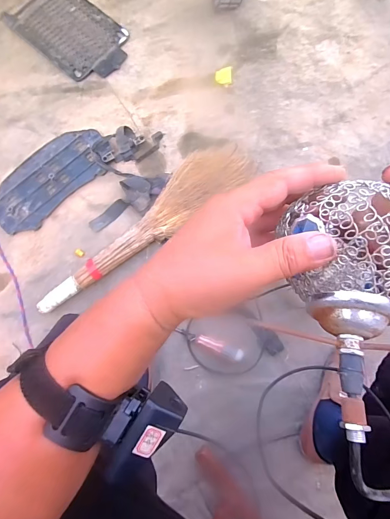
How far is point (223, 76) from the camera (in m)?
0.86
